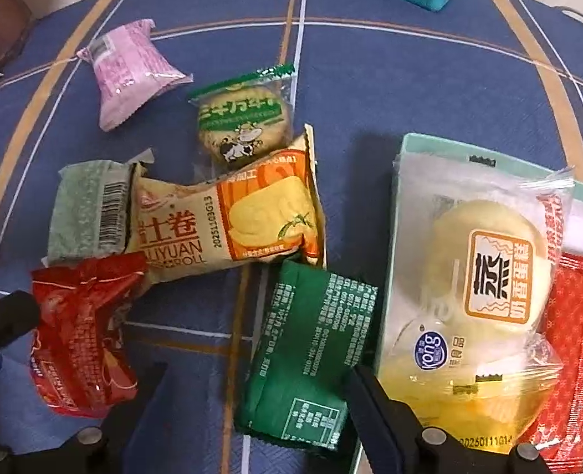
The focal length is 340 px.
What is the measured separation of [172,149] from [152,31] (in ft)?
0.483

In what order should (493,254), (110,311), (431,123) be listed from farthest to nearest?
(431,123) → (110,311) → (493,254)

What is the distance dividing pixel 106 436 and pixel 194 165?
0.489ft

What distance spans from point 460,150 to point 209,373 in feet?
0.521

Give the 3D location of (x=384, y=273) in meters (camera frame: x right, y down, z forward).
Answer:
(0.044, 0.017, 0.158)

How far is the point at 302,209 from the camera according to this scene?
5.44 inches

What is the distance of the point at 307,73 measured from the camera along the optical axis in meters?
0.203

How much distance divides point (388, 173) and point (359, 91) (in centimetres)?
6.1

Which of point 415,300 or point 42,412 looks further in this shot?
point 42,412

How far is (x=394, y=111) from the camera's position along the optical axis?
0.189 m

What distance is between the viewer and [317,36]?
0.711 ft

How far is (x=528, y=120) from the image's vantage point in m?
0.185

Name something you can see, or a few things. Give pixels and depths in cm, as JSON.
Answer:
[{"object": "dark green packet", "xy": [308, 354], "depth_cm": 12.3}, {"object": "red packet", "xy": [81, 332], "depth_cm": 11.8}, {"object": "tray", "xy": [399, 154], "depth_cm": 14.5}]

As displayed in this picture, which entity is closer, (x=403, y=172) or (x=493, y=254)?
(x=493, y=254)

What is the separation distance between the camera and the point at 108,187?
0.514ft

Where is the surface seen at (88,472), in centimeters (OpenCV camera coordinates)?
(-4.3, 5.0, 5.1)

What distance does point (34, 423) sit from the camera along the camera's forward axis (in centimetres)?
13.8

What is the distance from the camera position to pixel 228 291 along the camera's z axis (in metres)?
0.160
